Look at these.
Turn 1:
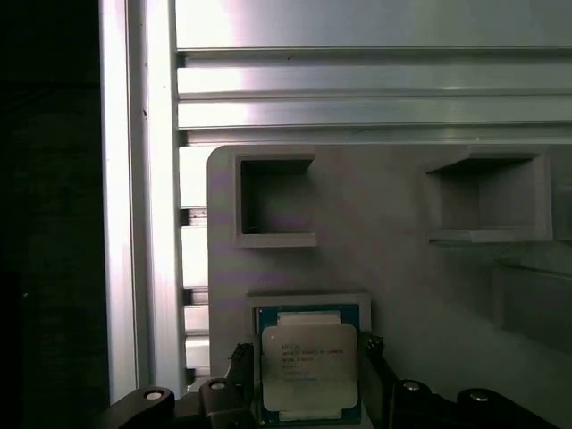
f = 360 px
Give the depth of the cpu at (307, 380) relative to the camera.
From the viewpoint of this photo, the cpu at (307, 380) is 157 mm away.
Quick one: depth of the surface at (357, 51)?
From where the picture was taken, the surface at (357, 51) is about 183 mm away.
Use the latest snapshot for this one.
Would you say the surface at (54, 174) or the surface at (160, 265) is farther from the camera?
Comparing the surface at (160, 265) and the surface at (54, 174), the more distant object is the surface at (54, 174).
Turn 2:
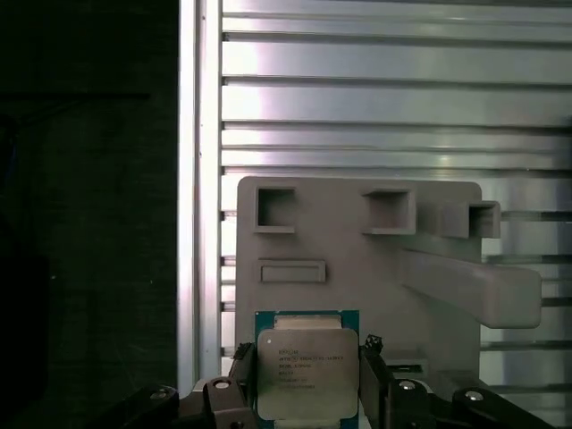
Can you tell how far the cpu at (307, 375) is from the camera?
Measured from the camera, the cpu at (307, 375) is 147 mm away.
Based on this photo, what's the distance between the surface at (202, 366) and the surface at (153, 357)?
The surface at (202, 366) and the surface at (153, 357) sit about 944 mm from each other.
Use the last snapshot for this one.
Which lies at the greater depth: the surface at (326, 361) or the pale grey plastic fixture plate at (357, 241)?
Looking at the surface at (326, 361) and the pale grey plastic fixture plate at (357, 241), the one further back is the pale grey plastic fixture plate at (357, 241).
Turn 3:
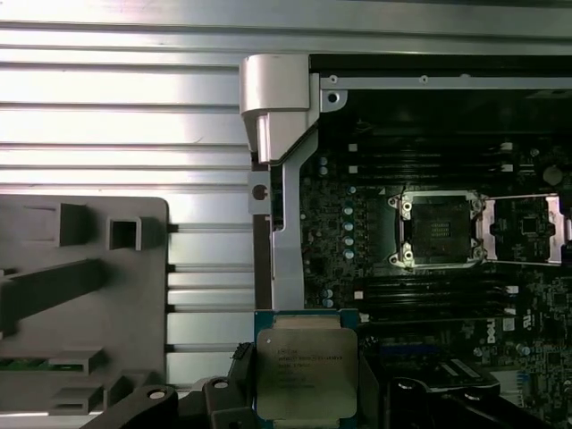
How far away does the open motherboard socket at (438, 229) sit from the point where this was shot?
The open motherboard socket at (438, 229) lies at roughly 341 mm from the camera.
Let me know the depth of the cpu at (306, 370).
The z-distance from the camera to the cpu at (306, 370) is 148 mm.
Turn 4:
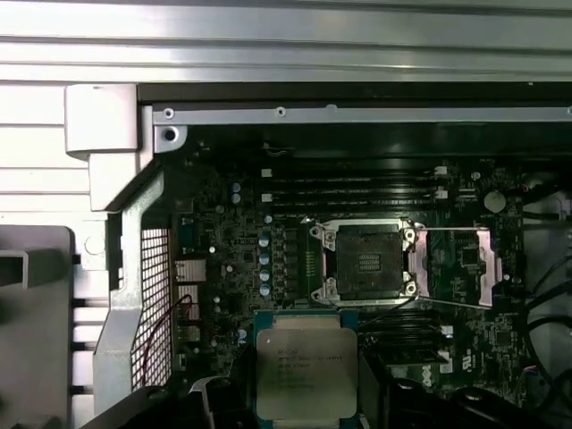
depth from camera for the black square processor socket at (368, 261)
Judging by eye, the black square processor socket at (368, 261) is 309 mm from the camera.
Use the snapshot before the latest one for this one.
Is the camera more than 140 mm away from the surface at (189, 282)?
yes
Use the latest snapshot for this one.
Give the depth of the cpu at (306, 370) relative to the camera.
The distance between the camera and the cpu at (306, 370) comes out to 148 mm.
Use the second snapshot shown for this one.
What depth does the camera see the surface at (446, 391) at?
In camera coordinates, the surface at (446, 391) has a depth of 289 mm.
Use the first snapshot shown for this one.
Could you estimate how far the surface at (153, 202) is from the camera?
Looking through the camera, the surface at (153, 202) is about 178 mm away.
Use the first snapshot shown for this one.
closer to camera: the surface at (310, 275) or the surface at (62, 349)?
Checking the surface at (310, 275) against the surface at (62, 349), the one with less depth is the surface at (310, 275).
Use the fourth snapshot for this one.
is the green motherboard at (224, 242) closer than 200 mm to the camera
no
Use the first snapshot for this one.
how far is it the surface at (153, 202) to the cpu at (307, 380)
Straight-line distance, the surface at (153, 202) to the cpu at (307, 380): 113 mm.
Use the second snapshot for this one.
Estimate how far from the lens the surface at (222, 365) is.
The surface at (222, 365) has a depth from the camera of 310 mm.
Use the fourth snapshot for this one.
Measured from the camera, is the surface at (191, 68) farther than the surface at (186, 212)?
yes
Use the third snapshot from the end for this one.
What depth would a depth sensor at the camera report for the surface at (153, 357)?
The depth of the surface at (153, 357) is 1130 mm.
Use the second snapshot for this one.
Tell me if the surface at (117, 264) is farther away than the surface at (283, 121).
yes
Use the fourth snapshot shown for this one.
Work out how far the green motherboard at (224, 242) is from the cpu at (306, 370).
Taking depth into account, the green motherboard at (224, 242) and the cpu at (306, 370) are 174 mm apart.
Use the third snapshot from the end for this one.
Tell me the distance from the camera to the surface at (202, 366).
The surface at (202, 366) is at a depth of 311 mm.
